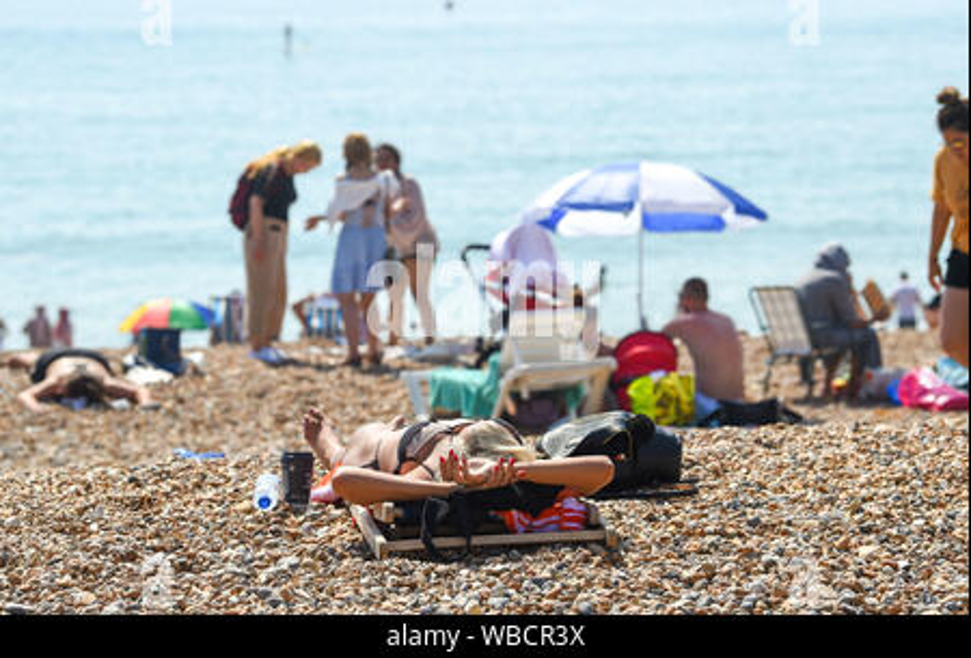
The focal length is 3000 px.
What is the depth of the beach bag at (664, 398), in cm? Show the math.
Edges: (627, 396), (695, 396)
Real size: about 36.3 cm
Apparent size = 695 - 627 = 68 px
Distance from the camera = focal length * real size / apparent size = 3000 * 36.3 / 68 = 1601.5 cm
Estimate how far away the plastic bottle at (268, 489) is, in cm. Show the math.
Edges: (266, 472), (266, 511)
Real size: about 13.7 cm
Apparent size = 511 - 472 = 39 px
Distance from the camera = focal length * real size / apparent size = 3000 * 13.7 / 39 = 1053.8 cm
